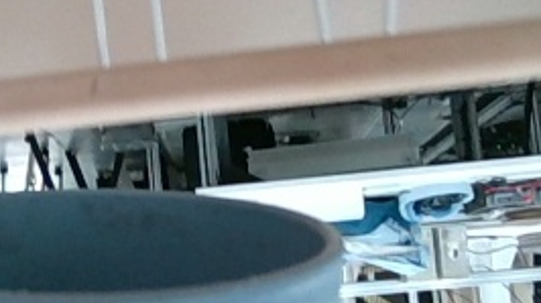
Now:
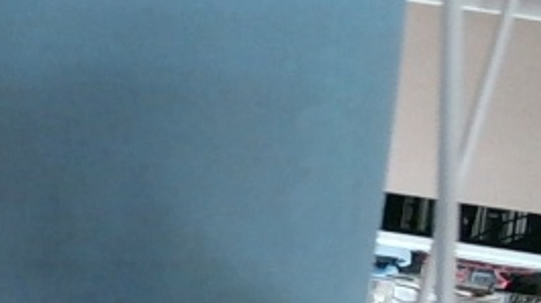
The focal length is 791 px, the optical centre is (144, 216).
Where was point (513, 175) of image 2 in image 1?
out of view
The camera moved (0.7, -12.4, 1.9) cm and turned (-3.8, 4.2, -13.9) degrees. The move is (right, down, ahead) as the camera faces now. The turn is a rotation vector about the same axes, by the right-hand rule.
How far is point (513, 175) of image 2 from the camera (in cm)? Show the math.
Same point in image 1: out of view, so can't triangulate
Depth ≈ 61.2 cm
